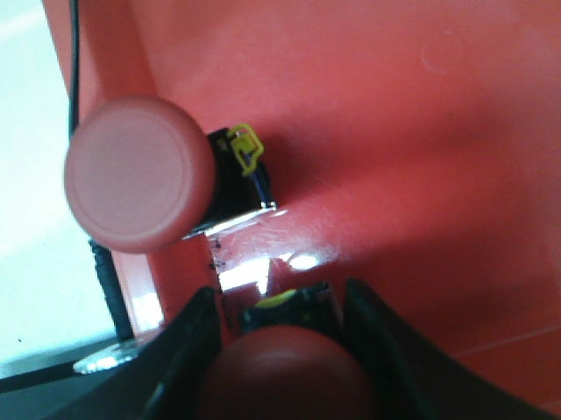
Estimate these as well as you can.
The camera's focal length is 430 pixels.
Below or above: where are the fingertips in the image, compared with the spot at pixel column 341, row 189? below
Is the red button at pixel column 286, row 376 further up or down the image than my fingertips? down
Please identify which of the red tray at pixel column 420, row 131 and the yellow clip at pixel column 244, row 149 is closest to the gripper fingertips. the yellow clip
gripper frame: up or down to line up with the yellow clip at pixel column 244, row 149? up
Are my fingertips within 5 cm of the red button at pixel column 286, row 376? yes
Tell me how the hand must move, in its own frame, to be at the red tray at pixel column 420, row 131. 5.2 cm right, 3.6 cm up, 7.0 cm forward
